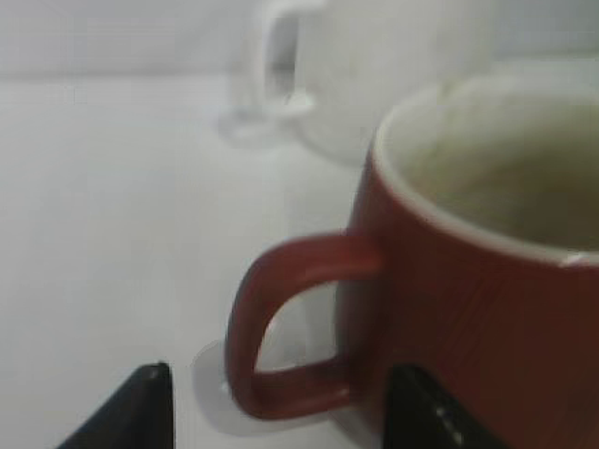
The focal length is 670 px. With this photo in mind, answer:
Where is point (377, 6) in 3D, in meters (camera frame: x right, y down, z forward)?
(0.030, -0.084, 0.263)

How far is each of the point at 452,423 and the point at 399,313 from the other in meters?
0.059

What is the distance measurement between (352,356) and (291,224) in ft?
0.330

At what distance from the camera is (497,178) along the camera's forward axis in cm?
19.5

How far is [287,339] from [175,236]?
0.232 feet

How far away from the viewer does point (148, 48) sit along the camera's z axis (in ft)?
1.210

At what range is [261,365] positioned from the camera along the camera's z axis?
0.691 ft

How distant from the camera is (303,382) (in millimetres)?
181

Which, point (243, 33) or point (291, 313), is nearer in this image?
point (291, 313)

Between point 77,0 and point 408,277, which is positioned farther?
point 77,0

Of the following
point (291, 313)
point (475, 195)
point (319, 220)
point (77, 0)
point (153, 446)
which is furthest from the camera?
point (77, 0)

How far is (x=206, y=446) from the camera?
0.616 ft

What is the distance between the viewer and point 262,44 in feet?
0.907

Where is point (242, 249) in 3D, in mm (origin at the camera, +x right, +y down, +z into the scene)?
(-22, 9, 258)

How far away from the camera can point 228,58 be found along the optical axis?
1.241ft

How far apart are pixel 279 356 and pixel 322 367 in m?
0.030

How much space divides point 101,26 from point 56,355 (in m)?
0.210

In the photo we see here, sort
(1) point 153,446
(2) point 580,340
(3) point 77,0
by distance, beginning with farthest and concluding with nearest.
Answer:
(3) point 77,0 > (2) point 580,340 > (1) point 153,446

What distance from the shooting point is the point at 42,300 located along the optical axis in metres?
0.233

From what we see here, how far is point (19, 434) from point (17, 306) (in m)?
0.056

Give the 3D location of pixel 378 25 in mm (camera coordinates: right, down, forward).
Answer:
(31, -78, 266)

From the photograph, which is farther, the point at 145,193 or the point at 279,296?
the point at 145,193

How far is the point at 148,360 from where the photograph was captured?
21.2cm
